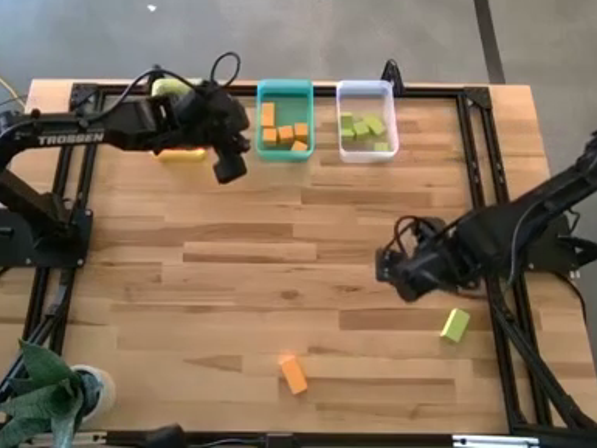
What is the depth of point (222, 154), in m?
0.902
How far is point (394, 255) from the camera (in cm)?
82.0
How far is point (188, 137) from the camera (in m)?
0.823
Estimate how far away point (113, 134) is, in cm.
74.7
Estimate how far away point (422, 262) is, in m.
0.705
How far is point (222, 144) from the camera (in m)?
0.908
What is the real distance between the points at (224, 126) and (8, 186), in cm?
35.4
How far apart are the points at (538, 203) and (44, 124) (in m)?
0.689
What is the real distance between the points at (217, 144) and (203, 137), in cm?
5.3
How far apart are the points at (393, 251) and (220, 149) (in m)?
0.351
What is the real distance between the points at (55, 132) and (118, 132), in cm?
8.9
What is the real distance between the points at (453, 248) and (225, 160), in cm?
41.1
